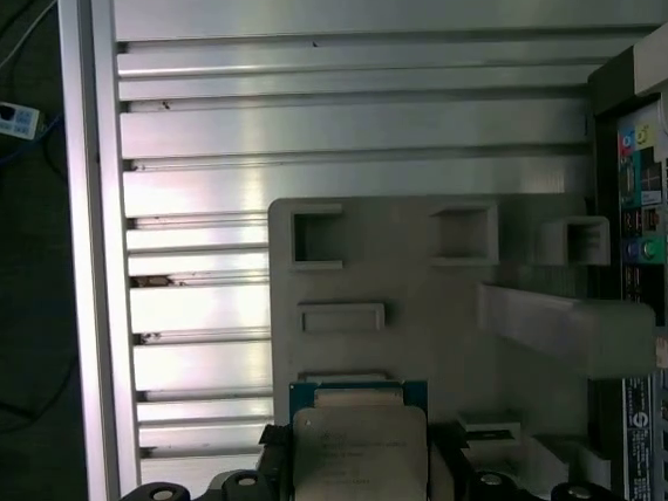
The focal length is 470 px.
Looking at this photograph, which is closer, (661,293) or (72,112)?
(661,293)

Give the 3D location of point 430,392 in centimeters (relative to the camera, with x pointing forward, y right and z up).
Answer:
(31.0, 6.5, -9.6)

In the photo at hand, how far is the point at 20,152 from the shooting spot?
1.061 meters

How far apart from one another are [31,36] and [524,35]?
1.193 meters

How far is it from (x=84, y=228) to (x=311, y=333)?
16.6 centimetres

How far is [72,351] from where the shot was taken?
42.65 inches

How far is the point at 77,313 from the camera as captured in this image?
30.8 centimetres

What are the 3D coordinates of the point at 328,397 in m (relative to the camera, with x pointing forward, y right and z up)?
(0.143, -0.002, -0.046)

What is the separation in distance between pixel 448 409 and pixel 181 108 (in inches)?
10.68

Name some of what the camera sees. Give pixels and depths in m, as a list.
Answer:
- cpu (360,462): 0.140 m

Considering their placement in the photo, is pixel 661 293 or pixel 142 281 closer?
pixel 661 293

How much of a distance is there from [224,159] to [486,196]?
179 millimetres

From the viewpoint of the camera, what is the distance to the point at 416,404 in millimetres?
147

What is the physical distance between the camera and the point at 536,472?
306 millimetres

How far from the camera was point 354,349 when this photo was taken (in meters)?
0.308

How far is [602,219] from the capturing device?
0.894 ft

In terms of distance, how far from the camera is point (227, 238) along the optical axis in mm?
313

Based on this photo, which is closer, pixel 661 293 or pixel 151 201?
pixel 661 293
